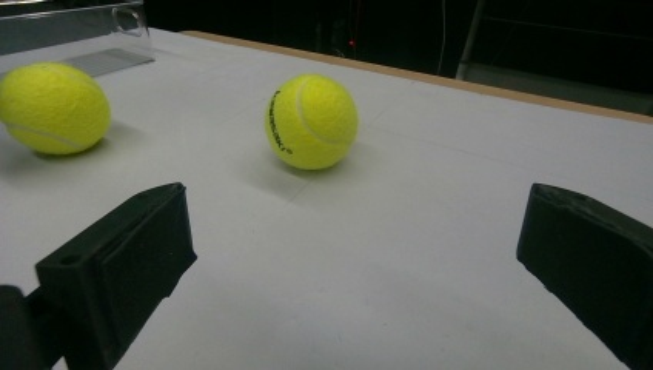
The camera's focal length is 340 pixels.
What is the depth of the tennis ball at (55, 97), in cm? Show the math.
Actual size ≈ 6.2 cm
Opposite edges: (55, 63), (55, 153)
Apparent size = 153 - 63 = 90 px
Distance from the camera = focal length × actual size / apparent size = 340 × 6.2 / 90 = 23.4 cm
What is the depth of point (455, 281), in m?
0.17
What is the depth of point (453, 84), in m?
0.46
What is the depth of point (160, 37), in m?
0.55
